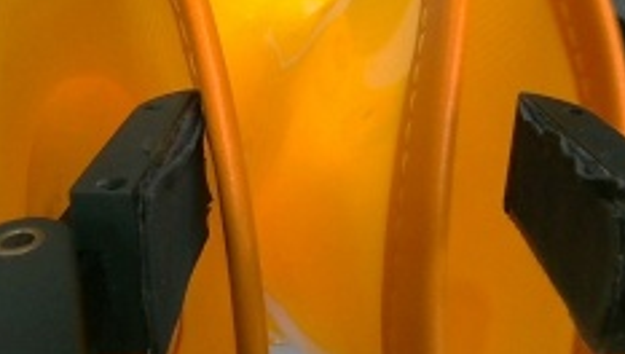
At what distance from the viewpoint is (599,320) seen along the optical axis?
0.274 feet

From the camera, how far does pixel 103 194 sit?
0.245ft

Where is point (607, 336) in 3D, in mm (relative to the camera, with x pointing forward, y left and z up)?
(83, -42, -23)

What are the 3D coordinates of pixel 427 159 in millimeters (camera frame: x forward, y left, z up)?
(105, -21, 3)

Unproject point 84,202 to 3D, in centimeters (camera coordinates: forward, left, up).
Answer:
(7.5, 2.9, -0.3)

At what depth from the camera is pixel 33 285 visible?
0.213ft

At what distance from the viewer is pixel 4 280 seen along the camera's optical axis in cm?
6.6

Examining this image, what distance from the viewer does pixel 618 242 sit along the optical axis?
0.078 metres

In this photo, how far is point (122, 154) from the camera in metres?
0.085

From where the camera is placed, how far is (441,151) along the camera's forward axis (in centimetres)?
10.4

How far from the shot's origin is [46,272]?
0.067m

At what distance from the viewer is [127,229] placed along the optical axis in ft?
0.248
